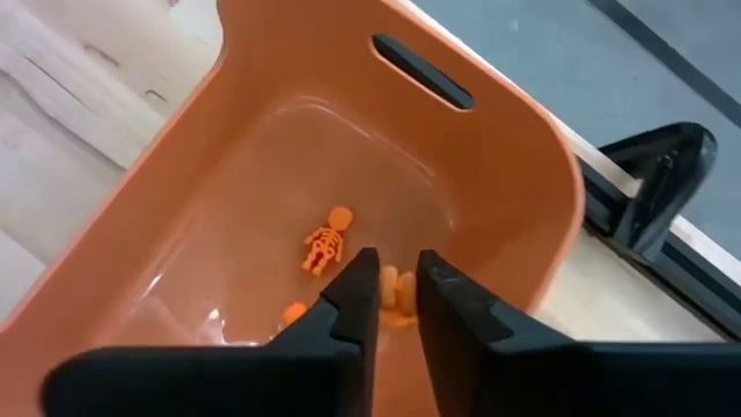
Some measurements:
- range to the small bright orange trinket at 397,293 from gripper tips: 0.7 cm
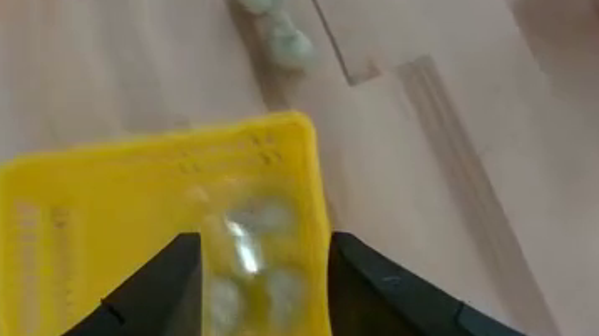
- range to the yellow bin at 35,318 from gripper tips: 19.2 cm
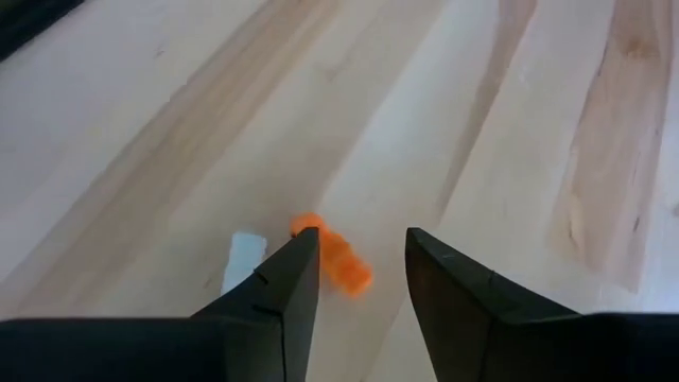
- range to the white trinket at 244,260 from gripper tips: 4.0 cm
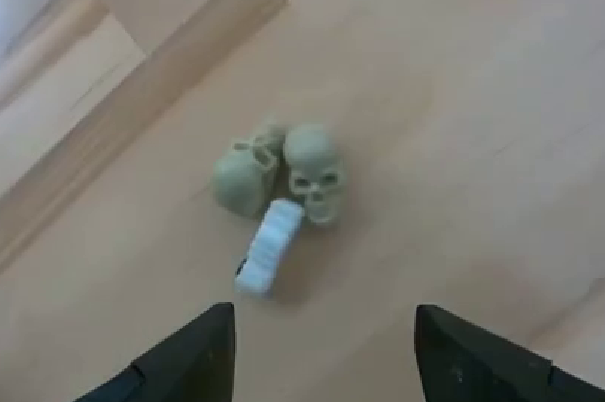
- range to the small white ribbed trinket at 271,247 from gripper tips: 5.8 cm
